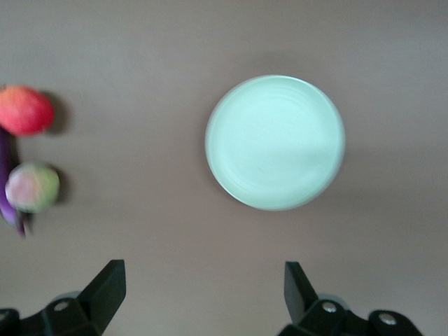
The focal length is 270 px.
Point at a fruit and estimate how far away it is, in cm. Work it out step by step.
Position in the image: (26, 113)
Edges: (26, 87), (26, 135)
Size in pixels = 135 − 87 = 48 px
Actual size ≈ 7.6 cm
Depth = focal length × actual size / size in pixels = 270 × 7.6 / 48 = 42.8 cm
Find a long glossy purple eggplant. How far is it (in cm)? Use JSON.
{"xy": [12, 216], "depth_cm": 49.8}
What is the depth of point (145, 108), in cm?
47.2
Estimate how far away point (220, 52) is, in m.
0.447
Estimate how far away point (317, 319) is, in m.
0.098
